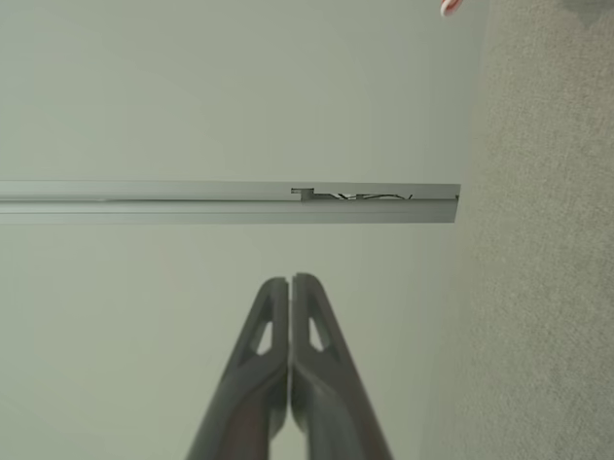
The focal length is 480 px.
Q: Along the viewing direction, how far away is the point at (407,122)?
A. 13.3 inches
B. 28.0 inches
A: B.
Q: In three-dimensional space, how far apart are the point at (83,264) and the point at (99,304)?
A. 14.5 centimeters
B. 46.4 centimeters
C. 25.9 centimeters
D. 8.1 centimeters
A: D.
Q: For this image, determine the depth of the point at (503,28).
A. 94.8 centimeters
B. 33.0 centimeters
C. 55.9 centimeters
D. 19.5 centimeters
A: B.
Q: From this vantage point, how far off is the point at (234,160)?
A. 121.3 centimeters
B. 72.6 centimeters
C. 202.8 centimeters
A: B.
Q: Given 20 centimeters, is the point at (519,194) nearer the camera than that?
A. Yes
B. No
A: B.
